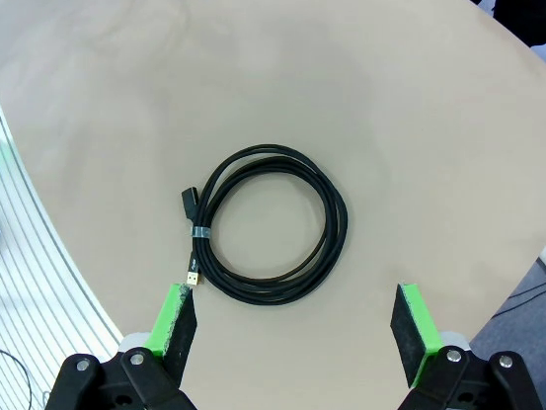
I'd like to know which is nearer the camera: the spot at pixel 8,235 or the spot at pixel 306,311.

That would be the spot at pixel 306,311.

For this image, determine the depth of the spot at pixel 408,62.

Somewhere near 0.367 m.

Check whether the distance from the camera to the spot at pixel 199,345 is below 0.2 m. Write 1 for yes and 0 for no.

0

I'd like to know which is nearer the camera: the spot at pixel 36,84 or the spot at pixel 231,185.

Looks like the spot at pixel 231,185.

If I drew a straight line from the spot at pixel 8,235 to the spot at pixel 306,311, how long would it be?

roughly 0.643 m

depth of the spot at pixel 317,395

0.318 m or so.

